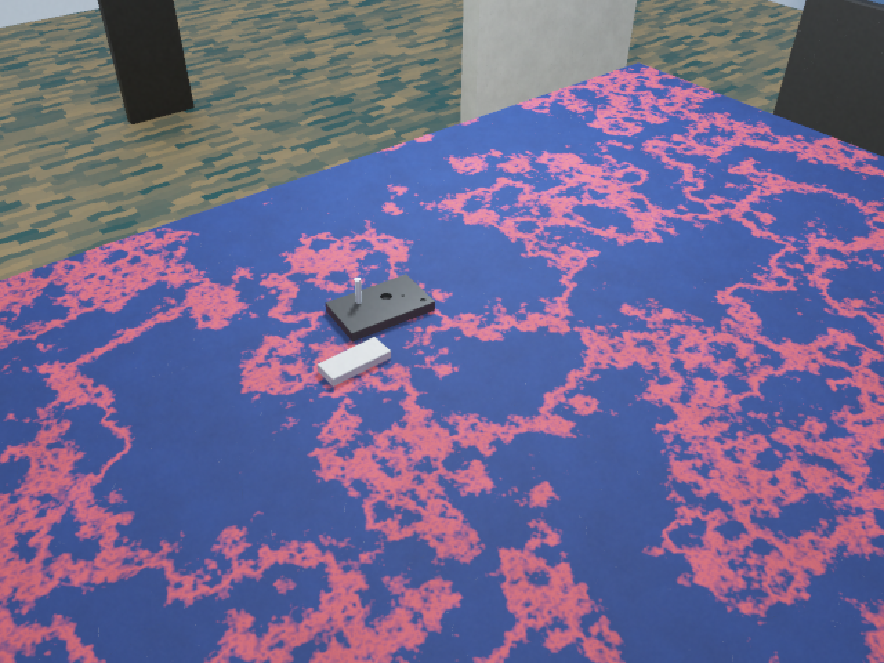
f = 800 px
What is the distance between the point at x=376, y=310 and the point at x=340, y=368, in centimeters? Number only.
11.6

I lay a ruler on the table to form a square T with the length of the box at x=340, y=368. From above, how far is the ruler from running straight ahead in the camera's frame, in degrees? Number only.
39

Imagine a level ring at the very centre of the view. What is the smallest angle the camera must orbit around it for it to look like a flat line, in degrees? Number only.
39

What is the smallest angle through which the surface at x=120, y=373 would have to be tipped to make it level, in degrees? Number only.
0

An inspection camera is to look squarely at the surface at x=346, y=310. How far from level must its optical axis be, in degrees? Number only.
90

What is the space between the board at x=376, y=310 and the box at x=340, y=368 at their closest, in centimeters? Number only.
1.9

